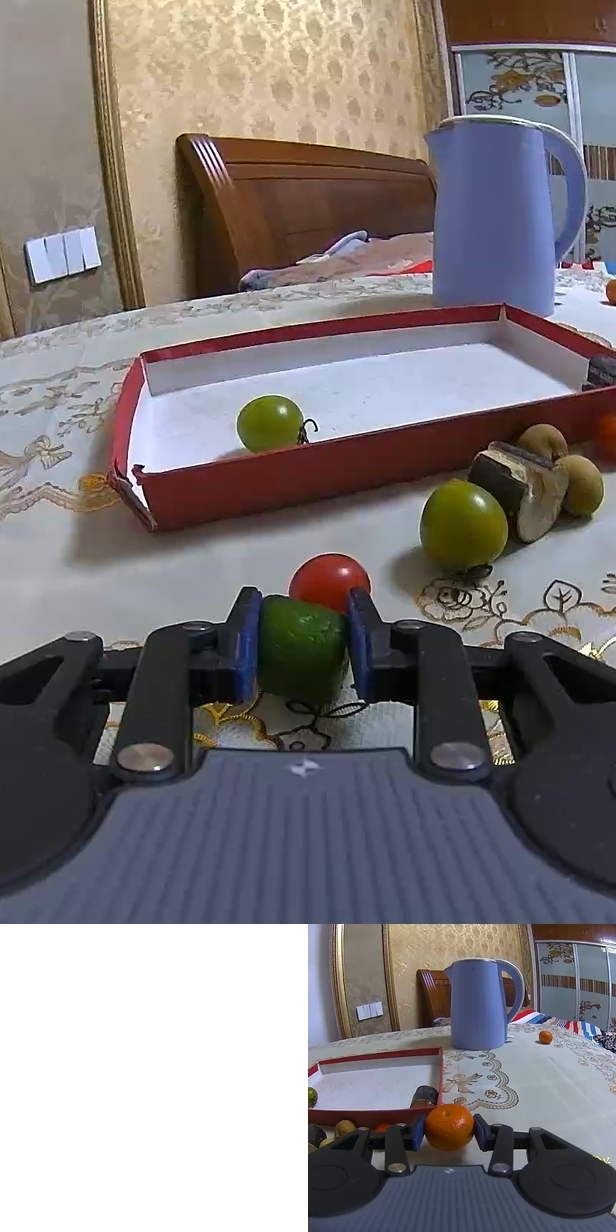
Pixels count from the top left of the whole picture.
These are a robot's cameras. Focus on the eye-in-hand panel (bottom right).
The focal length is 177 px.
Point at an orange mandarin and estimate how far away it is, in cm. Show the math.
Location: (449, 1127)
Endpoints: (424, 1127), (474, 1127)
Span in pixels = 474 - 424 = 50 px
Actual span ~ 3.6 cm
Distance from the camera = focal length * actual span / span in pixels = 177 * 3.6 / 50 = 12.7 cm
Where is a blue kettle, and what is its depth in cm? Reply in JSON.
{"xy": [478, 1004], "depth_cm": 39.2}
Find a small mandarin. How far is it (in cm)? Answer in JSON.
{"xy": [545, 1037], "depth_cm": 43.8}
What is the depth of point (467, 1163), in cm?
14.9
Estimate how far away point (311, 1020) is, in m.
0.812
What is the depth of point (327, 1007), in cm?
86.4
